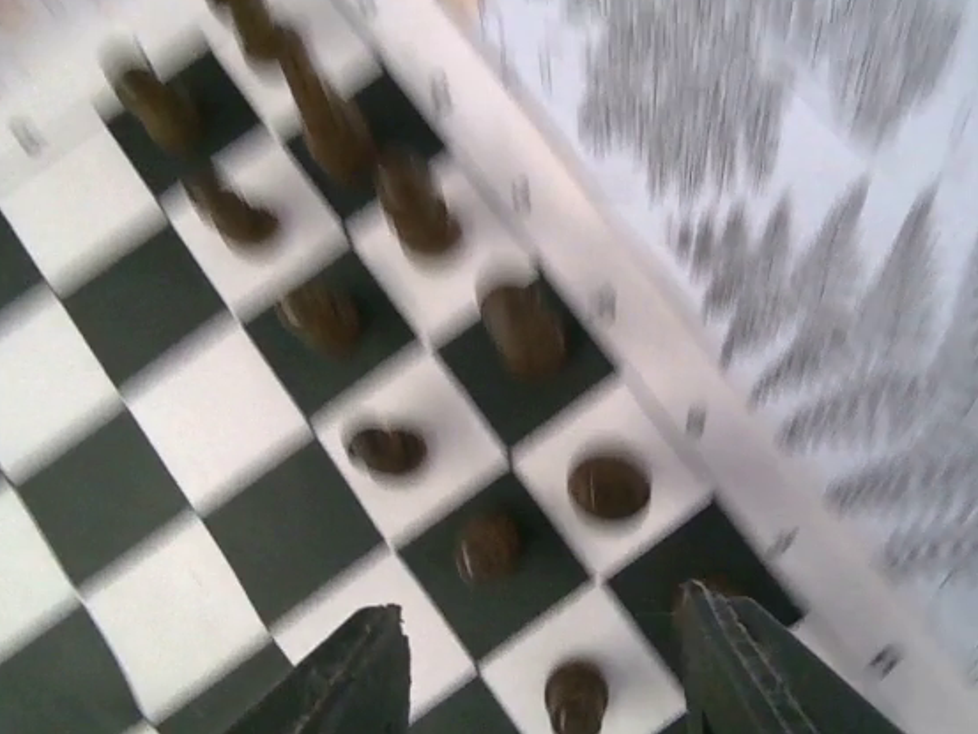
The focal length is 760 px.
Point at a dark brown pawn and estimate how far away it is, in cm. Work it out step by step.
Location: (577, 695)
Endpoints: (545, 703), (607, 703)
Size in the image = 607 - 545 = 62 px
Physical size ≈ 1.5 cm
Depth = focal length × physical size / size in the image = 760 × 1.5 / 62 = 18.4 cm
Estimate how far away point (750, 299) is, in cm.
19.8
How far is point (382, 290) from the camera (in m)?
0.201
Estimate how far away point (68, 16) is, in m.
0.218
